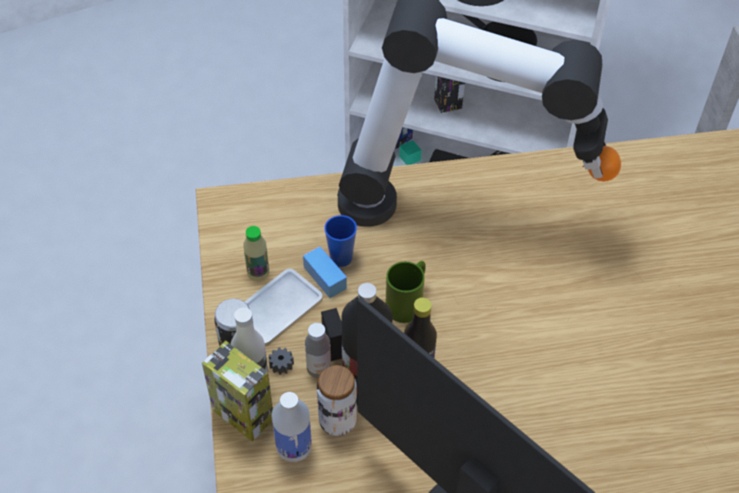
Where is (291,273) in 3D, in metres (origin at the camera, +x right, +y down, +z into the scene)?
(-0.159, 0.054, 2.114)

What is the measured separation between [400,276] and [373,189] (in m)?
0.194

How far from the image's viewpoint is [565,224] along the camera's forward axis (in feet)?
7.247

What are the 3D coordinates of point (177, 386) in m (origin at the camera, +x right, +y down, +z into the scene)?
(-0.552, 0.401, 2.985)

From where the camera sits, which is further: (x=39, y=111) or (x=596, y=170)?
(x=39, y=111)

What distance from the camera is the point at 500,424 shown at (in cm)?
143.6

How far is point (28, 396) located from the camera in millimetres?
2961

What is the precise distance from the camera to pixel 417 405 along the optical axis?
160.9 cm

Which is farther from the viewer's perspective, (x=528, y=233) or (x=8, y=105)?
(x=8, y=105)

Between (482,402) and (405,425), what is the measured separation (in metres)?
0.277

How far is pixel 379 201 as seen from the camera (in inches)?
84.11

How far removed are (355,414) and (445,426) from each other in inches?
13.06

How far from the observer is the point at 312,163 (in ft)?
11.550

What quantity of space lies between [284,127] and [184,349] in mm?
945

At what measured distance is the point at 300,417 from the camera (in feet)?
5.818

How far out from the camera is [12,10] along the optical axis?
3867 mm
